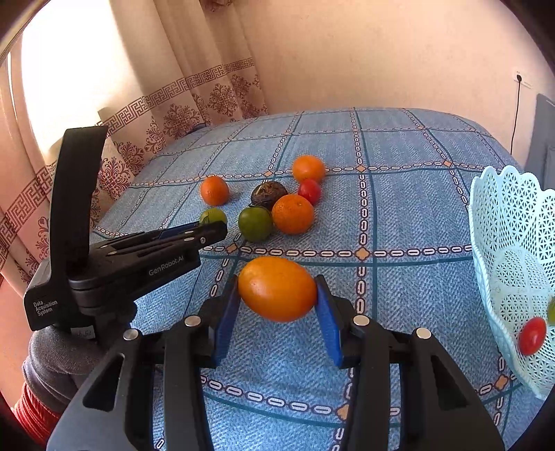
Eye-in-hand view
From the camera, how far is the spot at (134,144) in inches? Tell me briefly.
Depth: 18.8 in.
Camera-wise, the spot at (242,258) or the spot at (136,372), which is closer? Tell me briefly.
The spot at (136,372), it seems.
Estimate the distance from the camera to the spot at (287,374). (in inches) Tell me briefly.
Roughly 4.9 in from the viewpoint.
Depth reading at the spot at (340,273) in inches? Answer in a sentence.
The camera is 6.6 in from the spot at (340,273).
